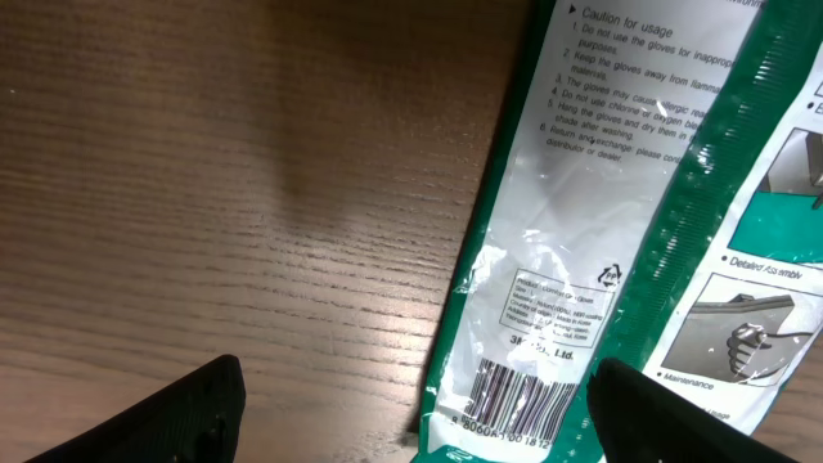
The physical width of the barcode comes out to 4cm.
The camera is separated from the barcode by 16cm.
